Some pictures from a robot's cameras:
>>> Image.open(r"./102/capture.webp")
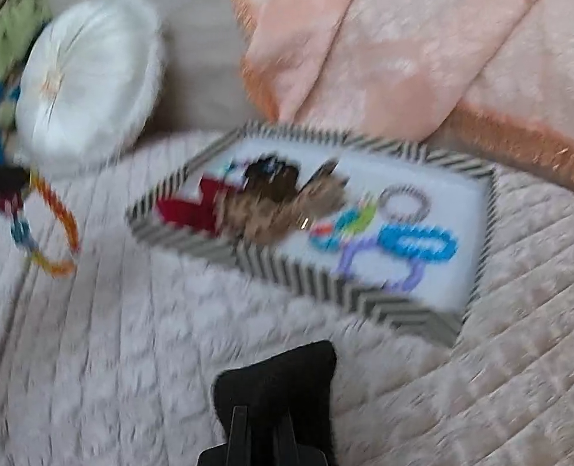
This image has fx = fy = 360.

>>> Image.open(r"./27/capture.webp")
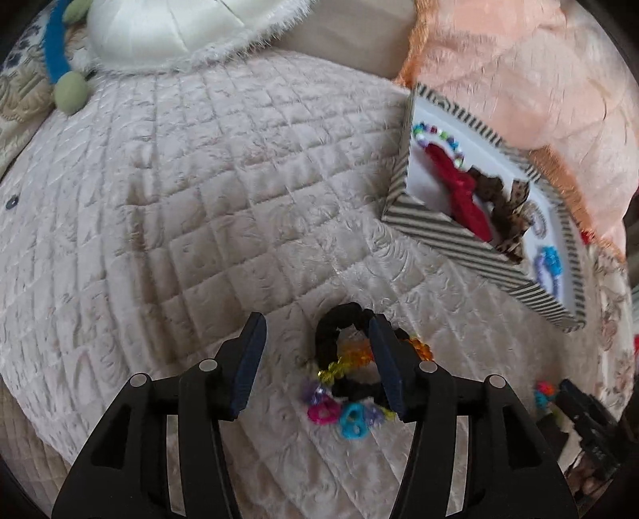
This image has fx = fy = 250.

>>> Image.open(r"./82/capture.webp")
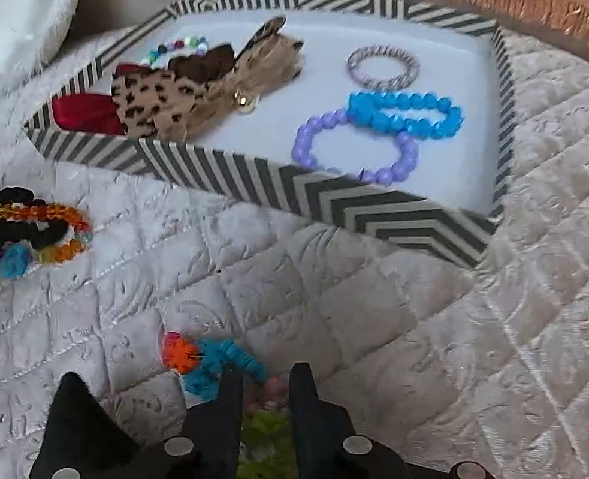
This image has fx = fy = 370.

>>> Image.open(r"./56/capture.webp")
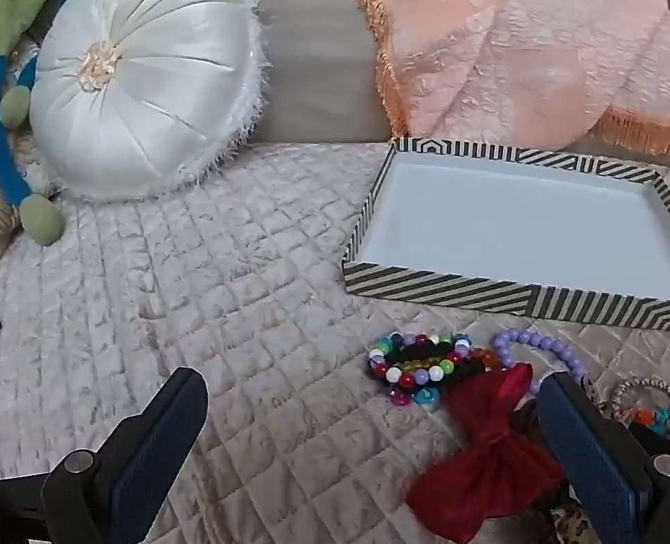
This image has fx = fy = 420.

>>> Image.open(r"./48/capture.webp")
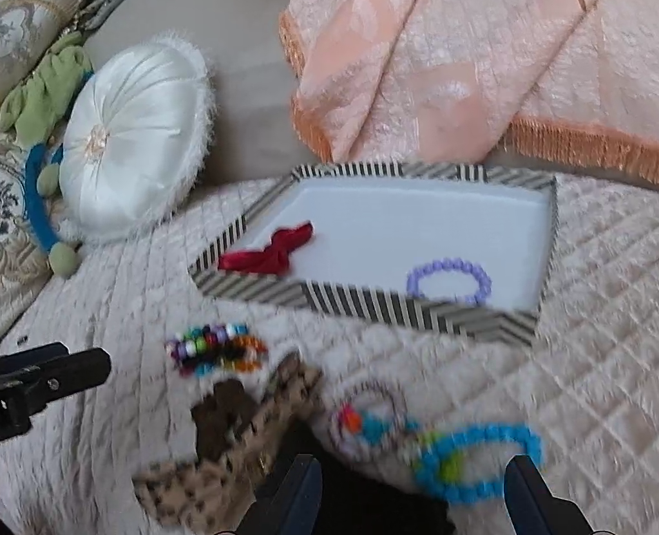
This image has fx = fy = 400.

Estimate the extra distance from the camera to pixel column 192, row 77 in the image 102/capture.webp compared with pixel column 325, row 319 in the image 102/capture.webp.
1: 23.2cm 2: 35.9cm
2

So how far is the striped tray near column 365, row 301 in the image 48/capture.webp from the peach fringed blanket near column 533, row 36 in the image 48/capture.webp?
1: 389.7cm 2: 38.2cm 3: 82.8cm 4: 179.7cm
2

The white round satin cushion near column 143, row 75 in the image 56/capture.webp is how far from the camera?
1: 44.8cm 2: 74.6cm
1

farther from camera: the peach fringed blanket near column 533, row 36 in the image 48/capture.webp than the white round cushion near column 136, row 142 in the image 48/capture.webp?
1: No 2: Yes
1

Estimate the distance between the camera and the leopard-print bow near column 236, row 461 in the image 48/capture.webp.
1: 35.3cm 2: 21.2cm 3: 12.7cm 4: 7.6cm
2

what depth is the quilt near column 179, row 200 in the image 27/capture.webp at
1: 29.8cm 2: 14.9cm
2

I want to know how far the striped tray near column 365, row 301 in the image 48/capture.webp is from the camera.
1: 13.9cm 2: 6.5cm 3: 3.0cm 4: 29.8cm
4

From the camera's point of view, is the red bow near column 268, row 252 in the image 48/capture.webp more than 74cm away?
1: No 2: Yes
1

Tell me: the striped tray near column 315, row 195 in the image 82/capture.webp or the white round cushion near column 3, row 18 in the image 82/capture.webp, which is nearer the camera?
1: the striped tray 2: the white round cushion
1

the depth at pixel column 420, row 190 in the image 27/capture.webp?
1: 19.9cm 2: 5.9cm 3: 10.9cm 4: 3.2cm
1

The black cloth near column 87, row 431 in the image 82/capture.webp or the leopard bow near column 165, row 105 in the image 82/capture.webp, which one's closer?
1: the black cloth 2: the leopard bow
1

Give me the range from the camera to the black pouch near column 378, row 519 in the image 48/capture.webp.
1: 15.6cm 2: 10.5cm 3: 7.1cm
1

